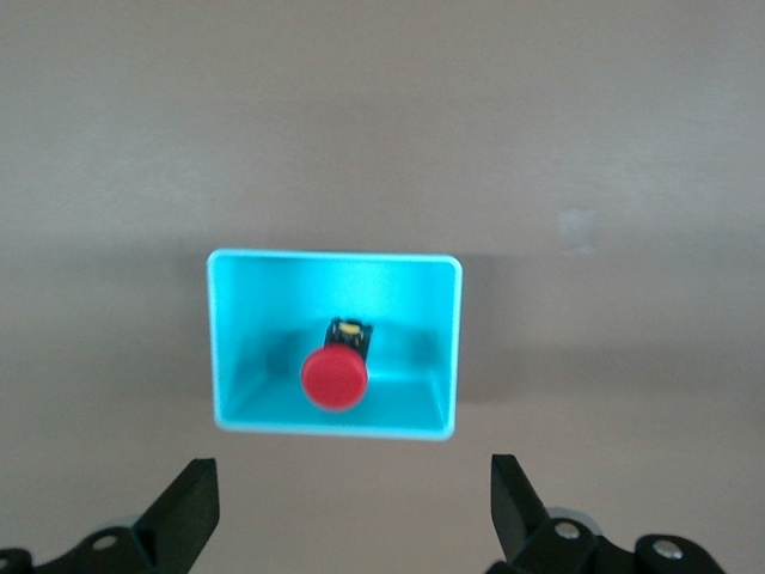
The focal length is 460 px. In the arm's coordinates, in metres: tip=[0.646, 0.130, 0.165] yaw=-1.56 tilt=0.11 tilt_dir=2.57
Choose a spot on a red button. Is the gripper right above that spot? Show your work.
Red button: at (332, 377)
Going straight down, the gripper lands at: (386, 335)
Error right in the image ≈ -0.025 m
Error up in the image ≈ -0.002 m
Image right, in the arm's axes = (cos(yaw), sin(yaw)) = (cos(-1.56), sin(-1.56)) = (0.011, -1.000)
Image up, in the arm's axes = (-sin(yaw), cos(yaw)) = (1.000, 0.011)
Move = error right × image right + error up × image up = -0.025 × (0.011, -1.000) + (-0.002) × (1.000, 0.011) = (-0.002, 0.025) m
Goal = tip + move = (0.646, 0.130) + (-0.002, 0.025) = (0.644, 0.155) m
Distance to move = √((-0.002)² + 0.025²) = 0.025 m
Lined up (within 0.02 m)? 0.025 ≥ 0.02, so no
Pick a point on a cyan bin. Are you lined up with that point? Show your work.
Cyan bin: at (240, 360)
Going straight down, the gripper lands at: (386, 335)
Error right in the image ≈ -0.092 m
Error up in the image ≈ -0.005 m
Image right, in the arm's axes = (cos(yaw), sin(yaw)) = (cos(-1.56), sin(-1.56)) = (0.011, -1.000)
Image up, in the arm's axes = (-sin(yaw), cos(yaw)) = (1.000, 0.011)
Move = error right × image right + error up × image up = -0.092 × (0.011, -1.000) + (-0.005) × (1.000, 0.011) = (-0.006, 0.092) m
Goal = tip + move = (0.646, 0.130) + (-0.006, 0.092) = (0.640, 0.222) m
Distance to move = √((-0.006)² + 0.092²) = 0.092 m
Lined up (within 0.02 m)? 0.092 ≥ 0.02, so no
